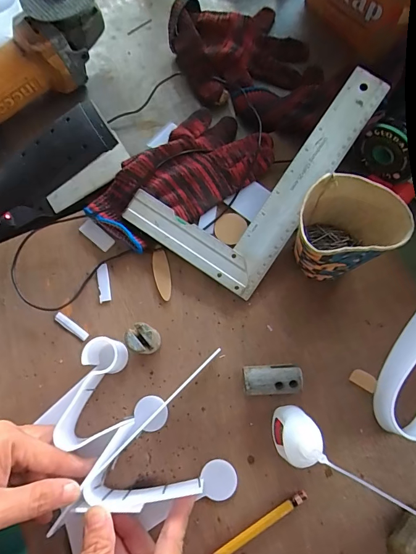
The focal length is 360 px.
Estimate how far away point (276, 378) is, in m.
0.310
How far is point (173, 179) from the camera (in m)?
0.365
